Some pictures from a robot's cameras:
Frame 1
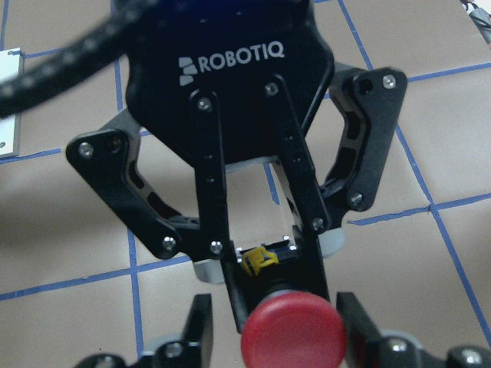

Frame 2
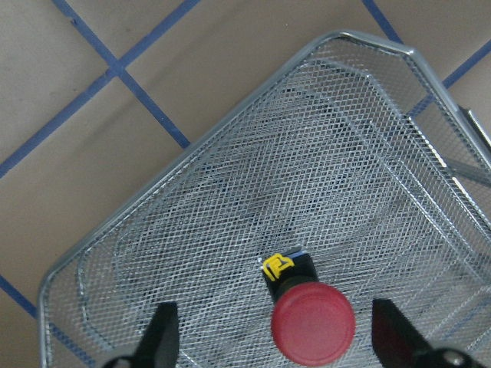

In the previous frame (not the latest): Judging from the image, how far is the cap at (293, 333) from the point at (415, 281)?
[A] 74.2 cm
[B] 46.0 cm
B
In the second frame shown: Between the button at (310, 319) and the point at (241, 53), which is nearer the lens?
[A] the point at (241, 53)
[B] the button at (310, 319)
B
